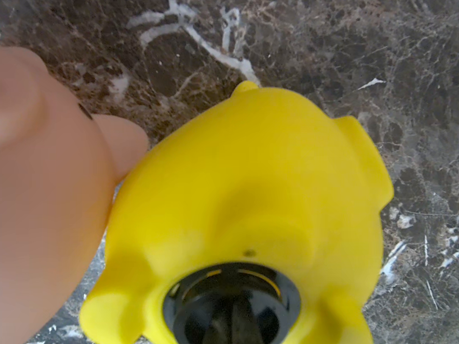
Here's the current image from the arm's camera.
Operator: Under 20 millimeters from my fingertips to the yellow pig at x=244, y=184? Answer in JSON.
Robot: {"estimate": false}
